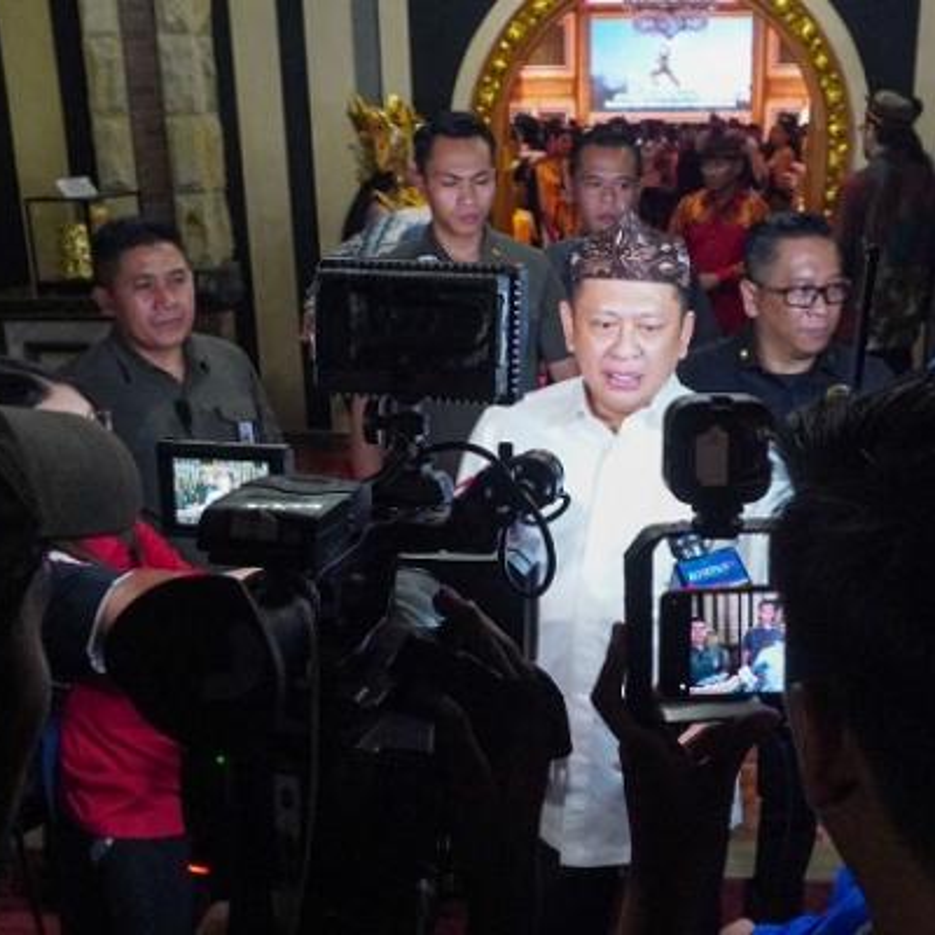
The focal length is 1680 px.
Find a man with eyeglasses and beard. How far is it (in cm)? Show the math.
Location: (784, 389)
Edge pixels: (777, 915), (784, 213)
Size in the image = √((784 - 777)² + (915 - 213)²) = 702 px
Physical size ≈ 94.6 cm
Distance = focal length × physical size / size in the image = 1680 × 94.6 / 702 = 226.4 cm
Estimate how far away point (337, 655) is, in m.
1.20
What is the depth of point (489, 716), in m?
1.25
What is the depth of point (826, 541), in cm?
97.7
